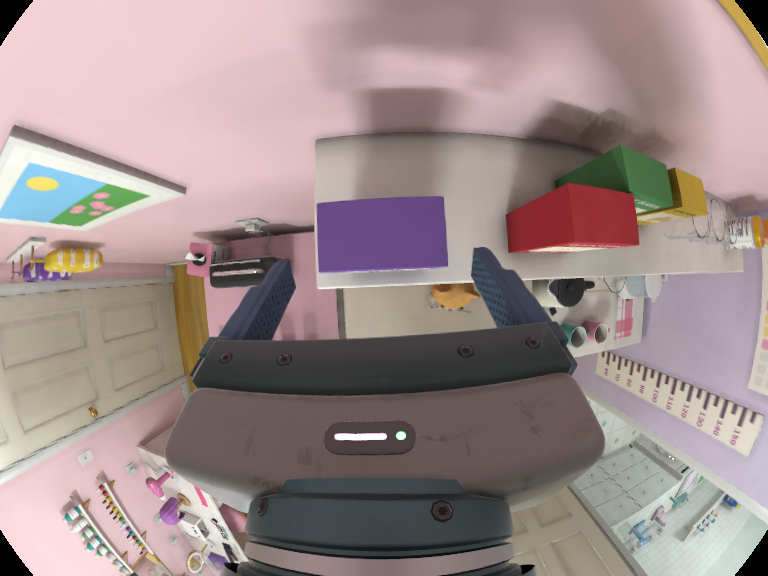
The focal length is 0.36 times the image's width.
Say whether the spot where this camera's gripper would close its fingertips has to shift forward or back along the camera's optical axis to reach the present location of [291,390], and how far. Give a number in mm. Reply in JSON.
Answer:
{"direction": "back", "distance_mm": 100}

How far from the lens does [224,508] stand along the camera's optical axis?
1466 mm

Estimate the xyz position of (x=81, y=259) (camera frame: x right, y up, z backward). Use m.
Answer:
(-1.026, 0.097, -0.510)

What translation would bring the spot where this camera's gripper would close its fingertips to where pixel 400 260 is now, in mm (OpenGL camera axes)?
(13, 6, -21)

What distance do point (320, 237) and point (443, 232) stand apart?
0.279 feet

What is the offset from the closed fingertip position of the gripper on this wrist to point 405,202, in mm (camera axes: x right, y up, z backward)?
(16, 46, -18)

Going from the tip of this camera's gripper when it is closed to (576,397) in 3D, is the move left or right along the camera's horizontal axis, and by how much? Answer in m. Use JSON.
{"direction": "right", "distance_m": 0.048}

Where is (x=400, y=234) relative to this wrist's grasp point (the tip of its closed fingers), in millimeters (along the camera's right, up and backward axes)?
(13, 24, -20)

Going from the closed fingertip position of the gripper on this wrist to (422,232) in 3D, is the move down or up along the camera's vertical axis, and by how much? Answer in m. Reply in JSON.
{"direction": "up", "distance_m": 0.025}

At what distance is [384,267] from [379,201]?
4.6 cm

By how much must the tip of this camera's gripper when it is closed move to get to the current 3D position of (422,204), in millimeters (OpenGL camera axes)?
(28, 45, -18)

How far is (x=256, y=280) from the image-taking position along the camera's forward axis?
753 millimetres

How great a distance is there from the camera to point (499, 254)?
319mm

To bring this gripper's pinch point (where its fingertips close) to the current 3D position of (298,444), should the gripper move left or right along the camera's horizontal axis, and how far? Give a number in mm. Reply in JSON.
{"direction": "left", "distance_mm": 16}

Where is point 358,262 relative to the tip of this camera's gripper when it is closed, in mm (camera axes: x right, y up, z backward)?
(-16, 5, -22)

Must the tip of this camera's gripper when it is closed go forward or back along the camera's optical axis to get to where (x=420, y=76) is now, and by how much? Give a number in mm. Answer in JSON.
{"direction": "forward", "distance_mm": 37}

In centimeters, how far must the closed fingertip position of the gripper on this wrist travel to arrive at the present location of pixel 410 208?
5.0

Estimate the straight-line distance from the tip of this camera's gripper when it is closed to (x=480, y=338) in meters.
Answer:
0.10

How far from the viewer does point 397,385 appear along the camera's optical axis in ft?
0.21

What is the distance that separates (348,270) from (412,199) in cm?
6.6
